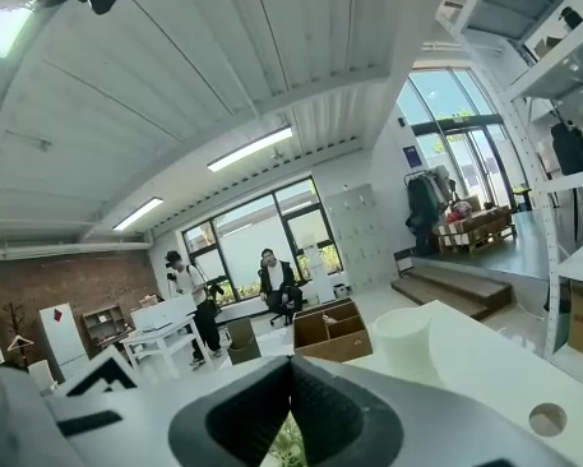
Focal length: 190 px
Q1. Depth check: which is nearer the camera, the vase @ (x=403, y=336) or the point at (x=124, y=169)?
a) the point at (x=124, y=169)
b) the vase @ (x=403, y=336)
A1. b

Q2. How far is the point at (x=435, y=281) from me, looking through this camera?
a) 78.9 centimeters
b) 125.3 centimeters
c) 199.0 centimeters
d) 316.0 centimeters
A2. c

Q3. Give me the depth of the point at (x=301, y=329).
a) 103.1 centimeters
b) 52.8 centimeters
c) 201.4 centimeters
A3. b

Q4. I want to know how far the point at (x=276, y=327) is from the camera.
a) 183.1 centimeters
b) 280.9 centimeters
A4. b

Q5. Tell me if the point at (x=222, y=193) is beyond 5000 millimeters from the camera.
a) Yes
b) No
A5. b

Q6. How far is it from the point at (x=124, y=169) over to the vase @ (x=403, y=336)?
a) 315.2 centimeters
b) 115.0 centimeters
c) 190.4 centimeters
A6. a

